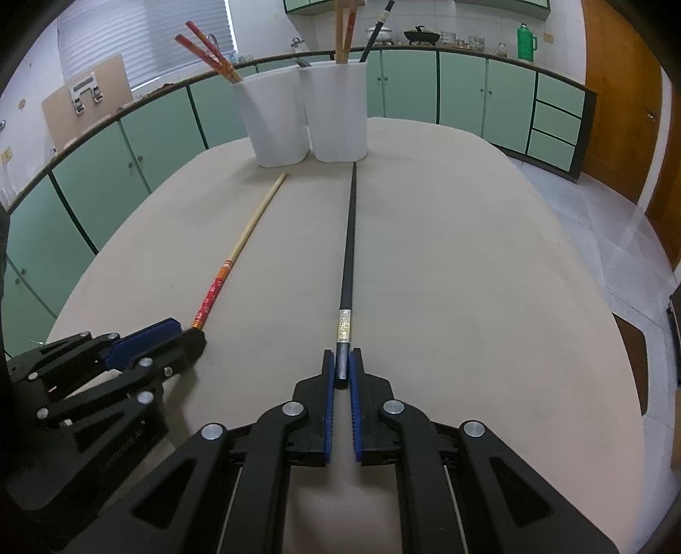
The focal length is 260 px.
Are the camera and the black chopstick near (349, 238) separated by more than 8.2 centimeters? Yes.
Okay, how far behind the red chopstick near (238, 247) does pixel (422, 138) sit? 11.6 centimeters.
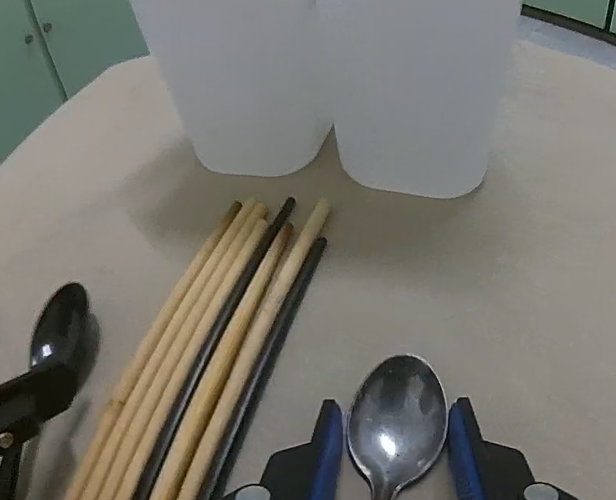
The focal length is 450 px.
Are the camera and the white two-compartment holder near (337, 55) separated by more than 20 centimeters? No.
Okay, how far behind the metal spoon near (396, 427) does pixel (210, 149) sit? 8.1 centimeters.
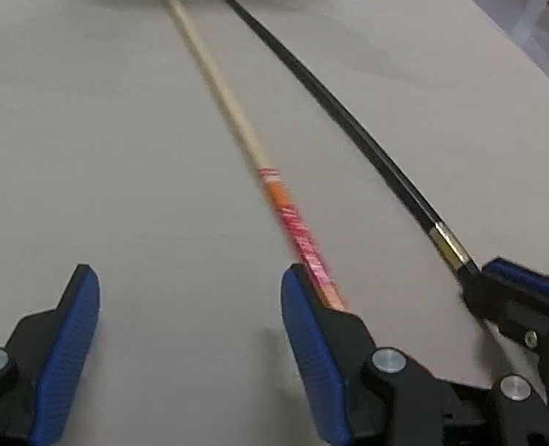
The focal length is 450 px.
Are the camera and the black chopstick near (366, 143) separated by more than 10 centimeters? Yes.
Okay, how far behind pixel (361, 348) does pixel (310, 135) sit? 10.4 centimeters.
